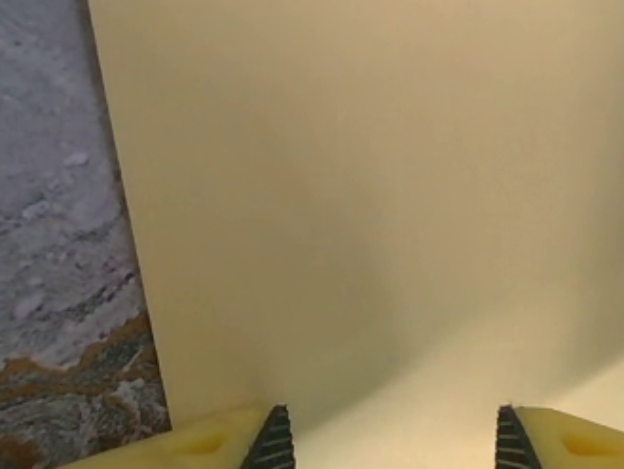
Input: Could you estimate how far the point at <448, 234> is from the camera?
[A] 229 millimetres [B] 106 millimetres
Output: [B] 106 millimetres
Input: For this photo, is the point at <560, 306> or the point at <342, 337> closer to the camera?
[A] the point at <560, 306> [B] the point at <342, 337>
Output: [B] the point at <342, 337>
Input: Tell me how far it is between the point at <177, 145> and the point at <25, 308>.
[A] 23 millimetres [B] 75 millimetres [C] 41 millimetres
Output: [A] 23 millimetres
